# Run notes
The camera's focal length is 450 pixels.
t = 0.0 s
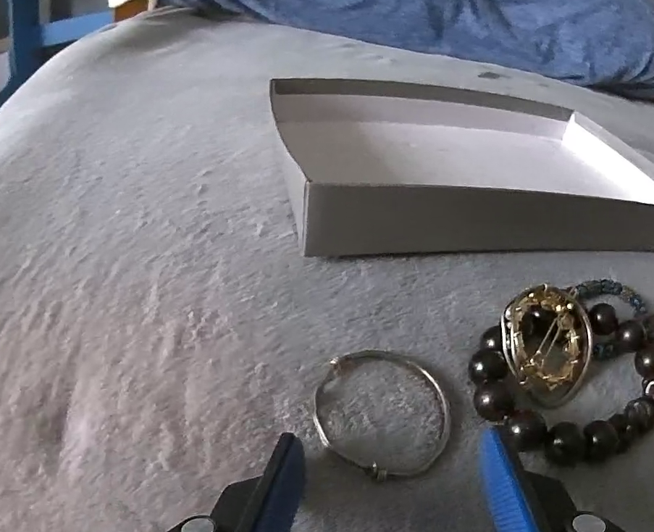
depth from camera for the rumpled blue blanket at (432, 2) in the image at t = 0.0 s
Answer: It's 84.6 cm away.
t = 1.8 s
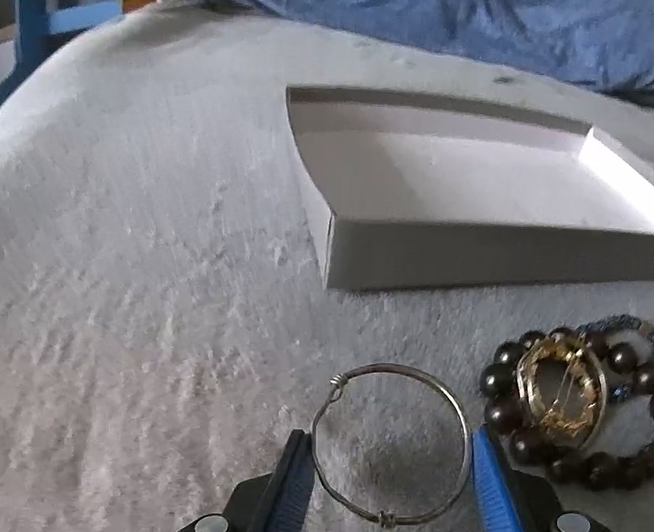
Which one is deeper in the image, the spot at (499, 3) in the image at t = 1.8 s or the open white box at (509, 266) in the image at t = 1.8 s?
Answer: The spot at (499, 3) in the image at t = 1.8 s, I'd say.
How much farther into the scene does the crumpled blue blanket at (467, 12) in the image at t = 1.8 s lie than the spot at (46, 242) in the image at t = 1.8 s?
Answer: Something like 63.3 cm.
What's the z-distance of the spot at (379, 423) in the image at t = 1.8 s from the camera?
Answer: About 14.2 cm from the camera.
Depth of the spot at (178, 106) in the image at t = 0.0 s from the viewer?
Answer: That's 36.6 cm.
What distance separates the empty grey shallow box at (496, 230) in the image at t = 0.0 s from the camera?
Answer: The empty grey shallow box at (496, 230) in the image at t = 0.0 s sits about 20.4 cm away.
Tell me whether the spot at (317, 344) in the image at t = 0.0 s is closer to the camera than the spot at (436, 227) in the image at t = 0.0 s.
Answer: Yes.
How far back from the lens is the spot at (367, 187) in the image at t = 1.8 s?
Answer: It's 26.8 cm away.
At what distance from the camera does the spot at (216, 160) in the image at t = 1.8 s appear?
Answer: I'd say 28.2 cm.
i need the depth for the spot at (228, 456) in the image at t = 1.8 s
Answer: The camera is 12.8 cm from the spot at (228, 456) in the image at t = 1.8 s.
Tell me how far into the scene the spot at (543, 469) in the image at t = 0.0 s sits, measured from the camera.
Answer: Depth: 11.9 cm.
